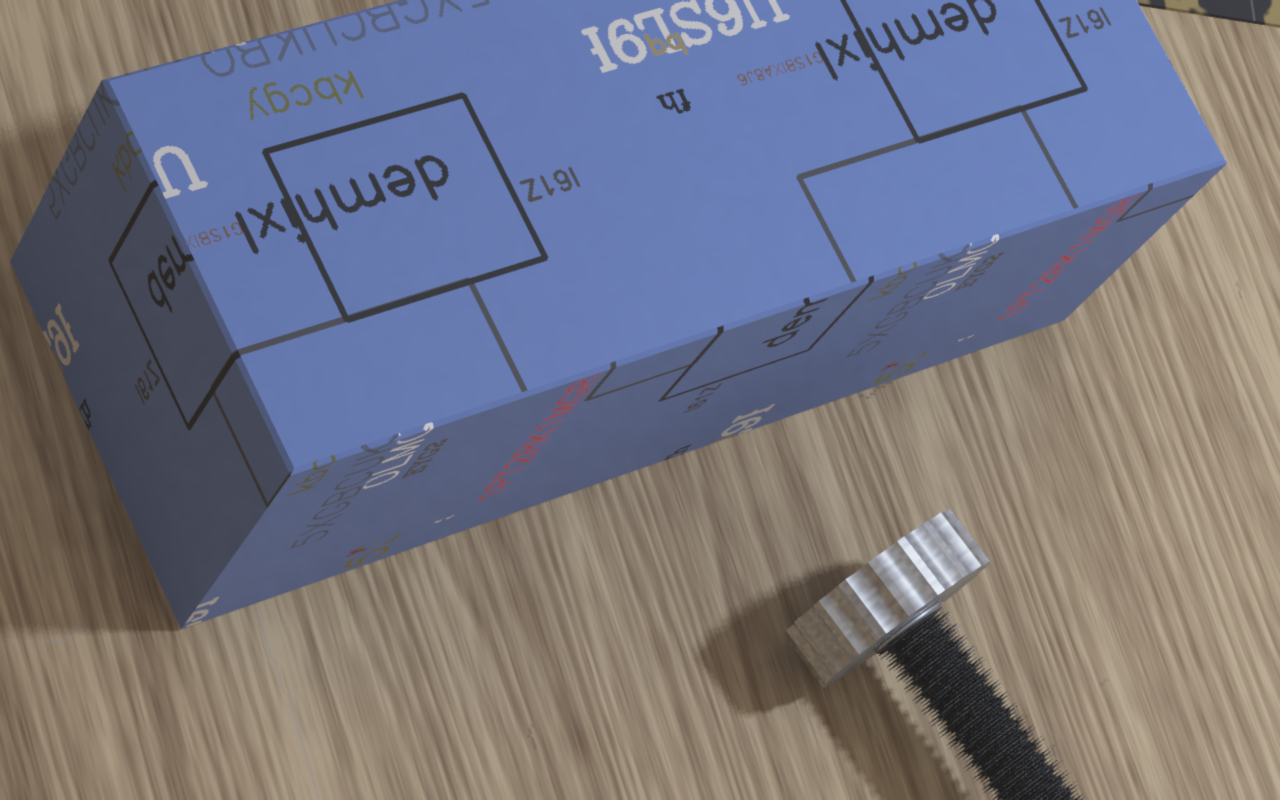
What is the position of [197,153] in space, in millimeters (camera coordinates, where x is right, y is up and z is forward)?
(-73, 41, 647)

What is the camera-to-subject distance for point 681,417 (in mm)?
712

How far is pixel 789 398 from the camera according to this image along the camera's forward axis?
29.01 inches

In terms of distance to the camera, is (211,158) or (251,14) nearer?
(211,158)

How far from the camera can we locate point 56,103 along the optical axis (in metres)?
0.72

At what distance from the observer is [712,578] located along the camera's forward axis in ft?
2.39

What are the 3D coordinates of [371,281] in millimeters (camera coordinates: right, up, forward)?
(-44, 20, 649)

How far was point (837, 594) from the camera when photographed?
703 mm

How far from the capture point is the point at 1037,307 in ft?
2.50

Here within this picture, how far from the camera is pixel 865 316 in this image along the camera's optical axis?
2.319ft

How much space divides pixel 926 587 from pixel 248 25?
0.554ft

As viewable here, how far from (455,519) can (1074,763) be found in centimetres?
13.0

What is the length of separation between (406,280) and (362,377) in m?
0.02

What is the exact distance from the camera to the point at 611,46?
2.252 ft

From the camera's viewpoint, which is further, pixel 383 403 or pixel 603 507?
pixel 603 507

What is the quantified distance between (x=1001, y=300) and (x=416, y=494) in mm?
132

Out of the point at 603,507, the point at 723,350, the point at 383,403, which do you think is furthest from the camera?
the point at 603,507
